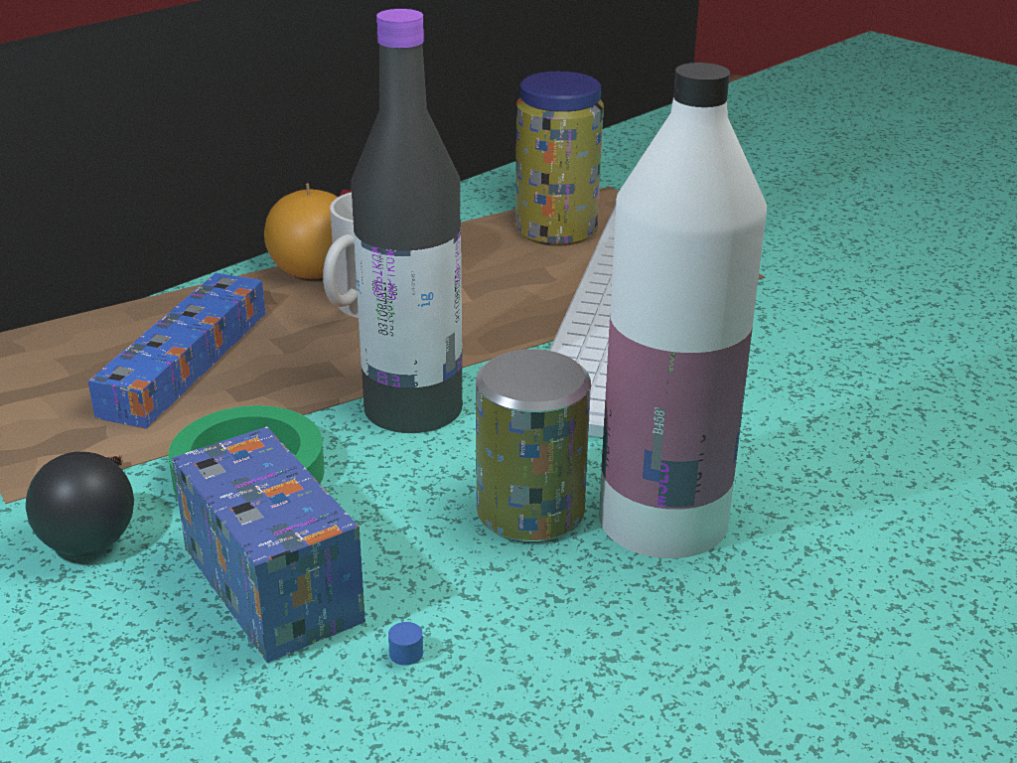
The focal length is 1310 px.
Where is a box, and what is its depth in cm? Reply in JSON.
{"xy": [270, 541], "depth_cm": 74.4}
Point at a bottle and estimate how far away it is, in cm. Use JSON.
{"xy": [680, 327], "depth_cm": 76.3}
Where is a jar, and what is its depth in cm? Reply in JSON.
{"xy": [558, 157], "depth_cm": 120.1}
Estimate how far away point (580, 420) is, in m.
0.83
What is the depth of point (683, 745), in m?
0.71
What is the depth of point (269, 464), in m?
0.81
